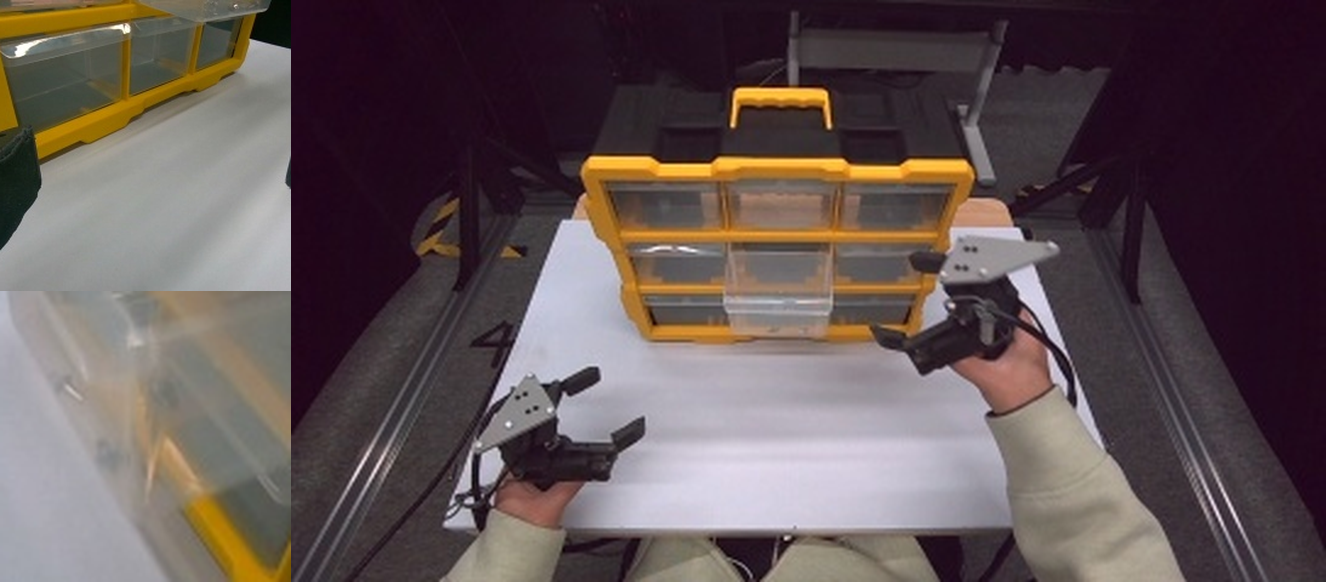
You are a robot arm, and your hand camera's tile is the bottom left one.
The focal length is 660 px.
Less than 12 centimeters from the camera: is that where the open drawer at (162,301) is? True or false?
false
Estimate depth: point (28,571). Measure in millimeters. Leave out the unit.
329
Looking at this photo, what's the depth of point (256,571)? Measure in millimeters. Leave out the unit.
308
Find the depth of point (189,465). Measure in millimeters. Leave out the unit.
212
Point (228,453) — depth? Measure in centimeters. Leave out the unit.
21.6
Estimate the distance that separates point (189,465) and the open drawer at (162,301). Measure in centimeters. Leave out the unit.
10.4
